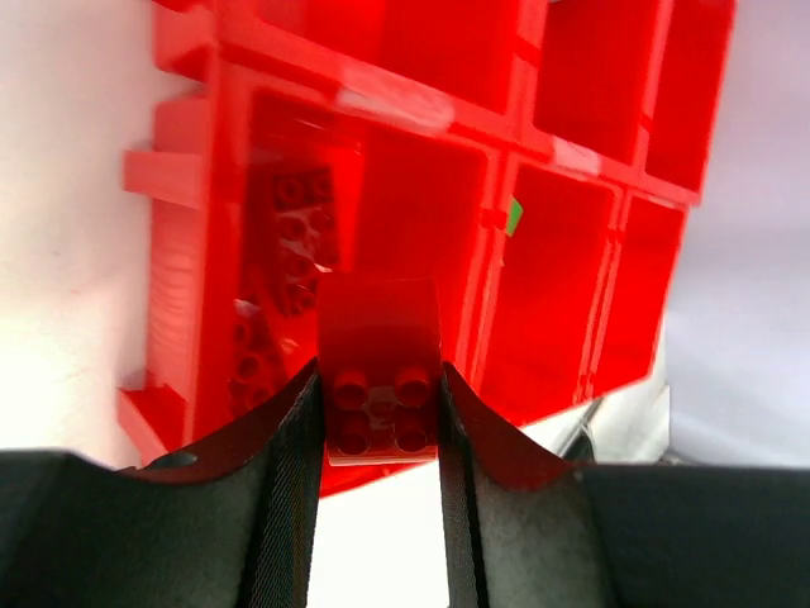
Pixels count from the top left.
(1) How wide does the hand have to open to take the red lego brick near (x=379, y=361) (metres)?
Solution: Something like 0.031 m.
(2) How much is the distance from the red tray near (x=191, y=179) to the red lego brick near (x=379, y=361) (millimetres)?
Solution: That's roughly 69 mm.
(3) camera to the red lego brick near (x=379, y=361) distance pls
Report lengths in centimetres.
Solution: It's about 12.9 cm away.
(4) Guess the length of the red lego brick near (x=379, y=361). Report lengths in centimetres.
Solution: 5.3 cm or so.
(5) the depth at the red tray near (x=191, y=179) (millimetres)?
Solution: Approximately 130 mm.
